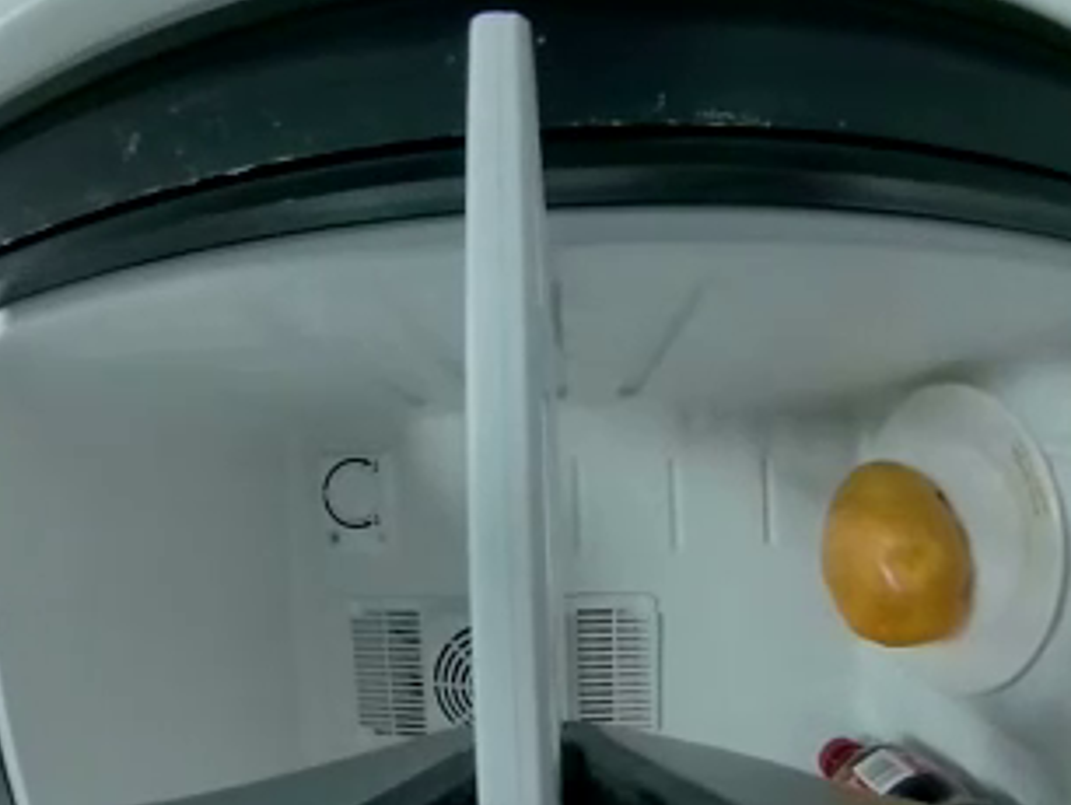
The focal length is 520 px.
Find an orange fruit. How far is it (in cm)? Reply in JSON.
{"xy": [901, 558], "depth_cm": 21.8}
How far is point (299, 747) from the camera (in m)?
0.31
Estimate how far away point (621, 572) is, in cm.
32.8
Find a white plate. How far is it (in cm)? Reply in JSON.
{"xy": [1013, 519], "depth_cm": 19.0}
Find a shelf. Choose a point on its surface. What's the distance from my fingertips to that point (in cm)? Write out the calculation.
Where the fingertips would meet: pixel (517, 715), depth ≈ 10.7 cm
Shelf: pixel (505, 628), depth ≈ 7.2 cm
Ahead = object depth − fingertip depth = 7.2 − 10.7 = -3.5 cm
Right of the fingertips ≈ 0.1 cm
Down from the fingertips ≈ -3.0 cm
Distance = √(ahead² + right² + down²) = √((-3.5)² + 0.1² + (-3.0)²) = 4.6 cm
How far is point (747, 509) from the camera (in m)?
0.32
